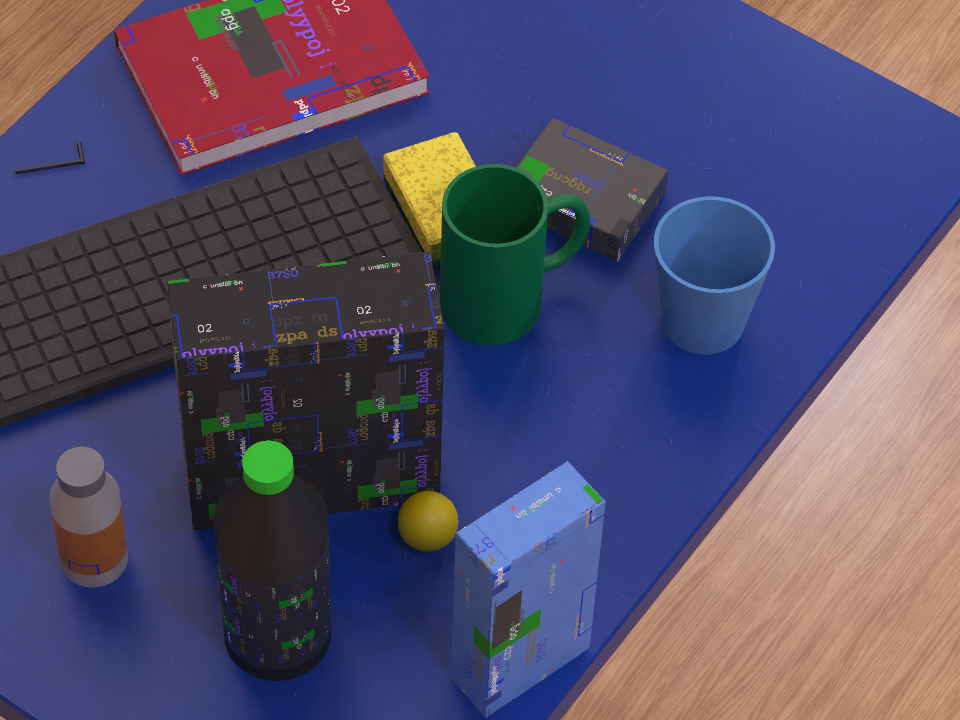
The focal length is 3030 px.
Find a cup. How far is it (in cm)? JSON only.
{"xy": [710, 261], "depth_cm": 210.5}
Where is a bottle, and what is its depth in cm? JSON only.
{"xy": [88, 519], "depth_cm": 191.2}
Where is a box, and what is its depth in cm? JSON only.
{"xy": [596, 181], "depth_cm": 214.7}
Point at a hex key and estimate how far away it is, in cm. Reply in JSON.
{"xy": [56, 164], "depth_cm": 217.5}
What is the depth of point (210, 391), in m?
1.876
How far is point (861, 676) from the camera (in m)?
2.687
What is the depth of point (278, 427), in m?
1.920
